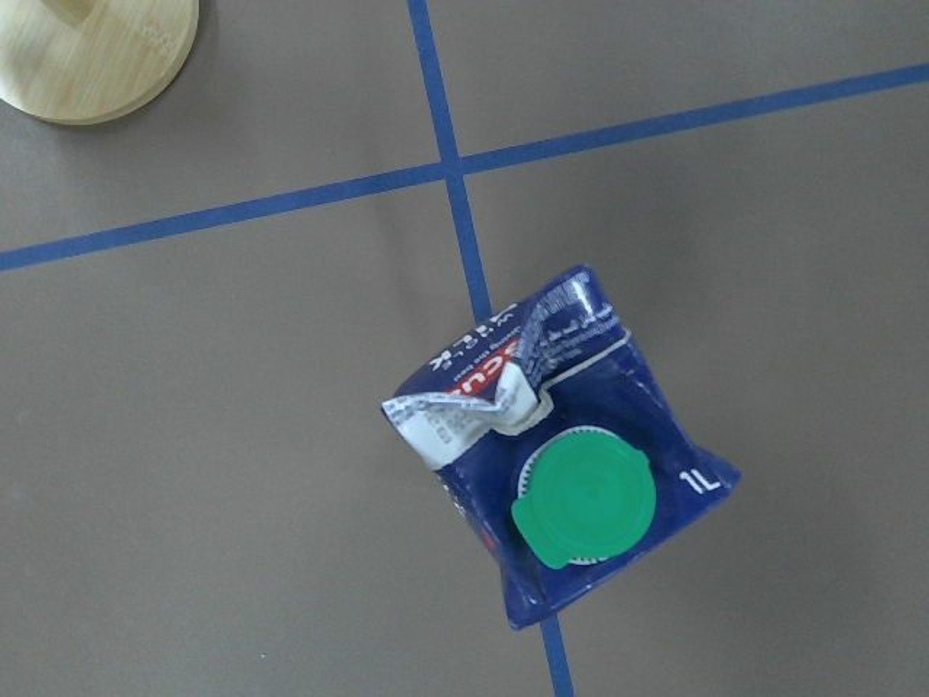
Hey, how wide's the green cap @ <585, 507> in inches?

1.4

